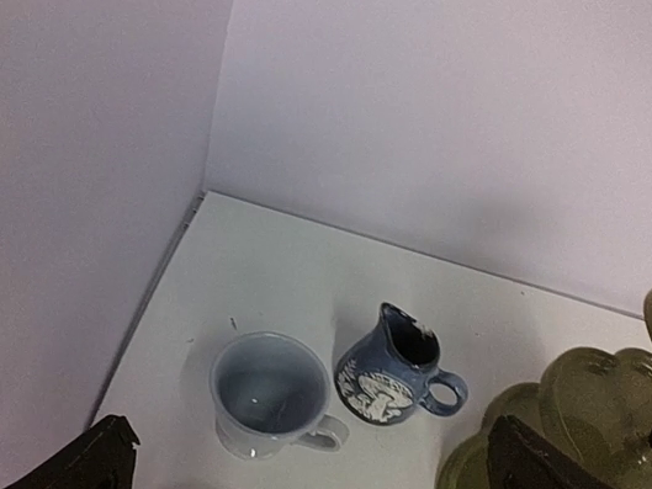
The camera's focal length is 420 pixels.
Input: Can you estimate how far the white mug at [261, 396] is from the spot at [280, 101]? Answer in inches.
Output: 13.2
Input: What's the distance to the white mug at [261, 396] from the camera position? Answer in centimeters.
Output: 33.1
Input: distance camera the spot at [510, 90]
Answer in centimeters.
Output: 43.5
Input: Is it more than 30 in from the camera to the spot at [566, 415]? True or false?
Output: false
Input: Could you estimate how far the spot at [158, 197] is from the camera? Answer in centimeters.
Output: 37.8
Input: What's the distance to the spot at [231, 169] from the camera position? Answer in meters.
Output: 0.553
